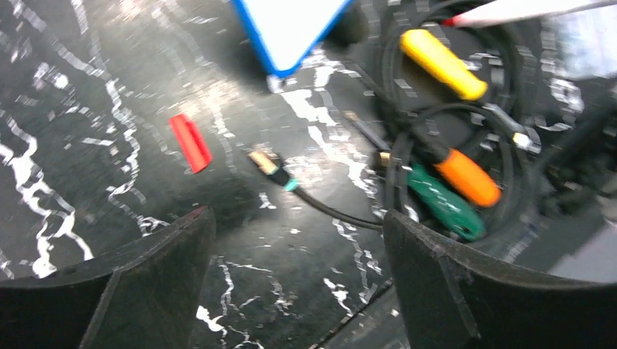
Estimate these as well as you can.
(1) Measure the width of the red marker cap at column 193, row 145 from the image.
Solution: 0.018 m.
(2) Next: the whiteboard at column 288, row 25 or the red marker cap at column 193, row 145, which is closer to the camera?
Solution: The whiteboard.
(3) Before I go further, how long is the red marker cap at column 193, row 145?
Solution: 0.042 m.
